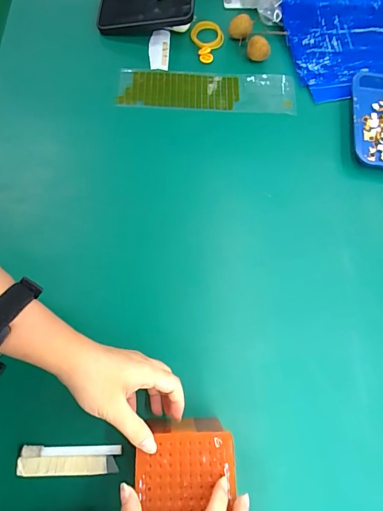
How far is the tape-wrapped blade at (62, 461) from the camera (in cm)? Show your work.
Opposite edges: (16, 461), (115, 461)
True size ≈ 10.4 cm
Size in pixels = 115 - 16 = 99 px
Focal length ≈ 340 px
Depth = focal length × true size / size in pixels = 340 × 10.4 / 99 = 35.7 cm
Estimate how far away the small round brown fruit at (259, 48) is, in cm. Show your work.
Opposite edges: (258, 34), (258, 62)
True size ≈ 4.4 cm
Size in pixels = 62 - 34 = 28 px
Depth = focal length × true size / size in pixels = 340 × 4.4 / 28 = 53.4 cm
